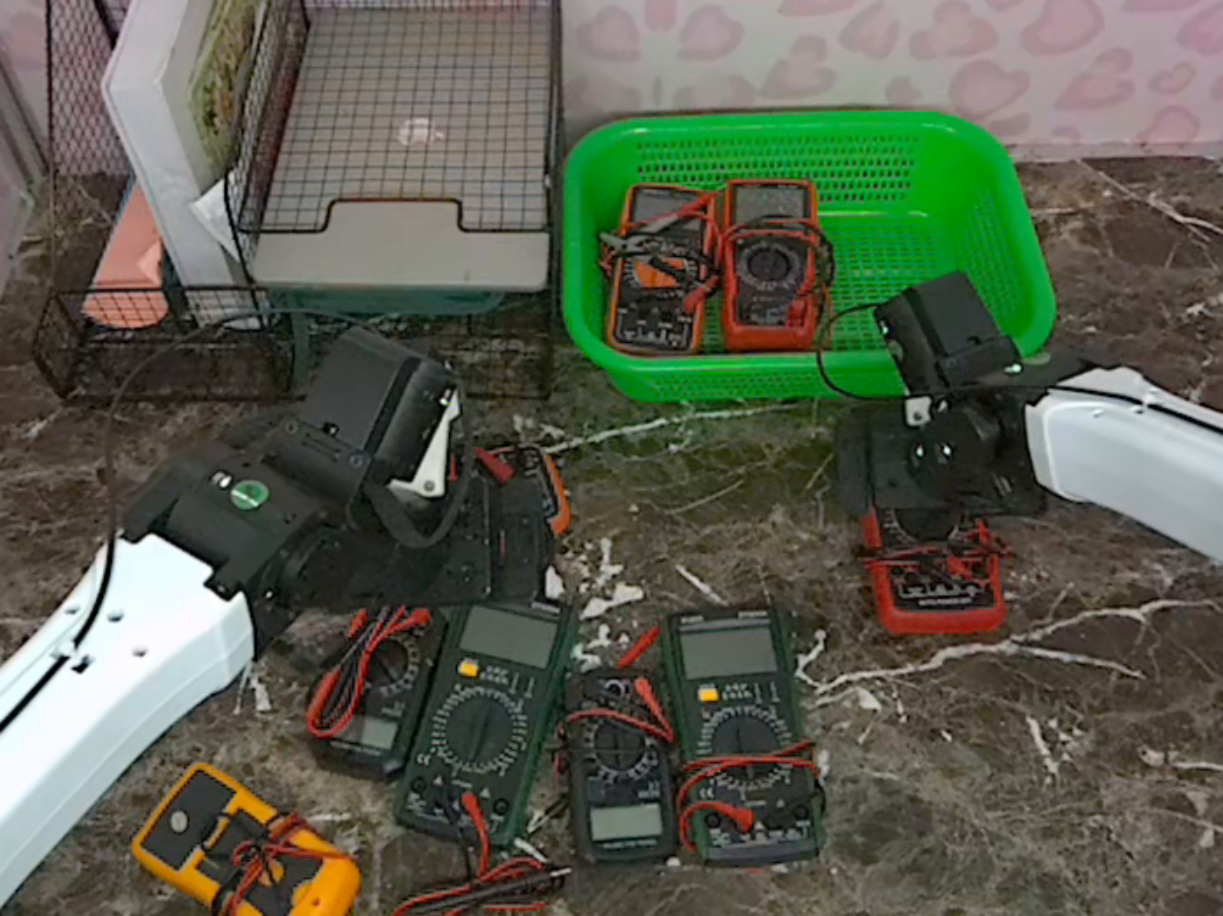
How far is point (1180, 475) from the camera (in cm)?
59.6
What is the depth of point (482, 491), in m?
0.704
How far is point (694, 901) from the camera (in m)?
0.822
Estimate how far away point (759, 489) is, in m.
1.012
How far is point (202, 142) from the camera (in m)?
0.986
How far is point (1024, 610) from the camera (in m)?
0.946
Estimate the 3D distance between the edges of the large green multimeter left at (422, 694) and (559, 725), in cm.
9.4
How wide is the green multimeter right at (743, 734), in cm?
9.1
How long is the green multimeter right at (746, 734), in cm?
16.7
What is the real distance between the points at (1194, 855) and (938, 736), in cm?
16.9
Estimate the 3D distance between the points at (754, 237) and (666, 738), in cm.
42.1
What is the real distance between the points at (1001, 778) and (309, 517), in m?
0.557
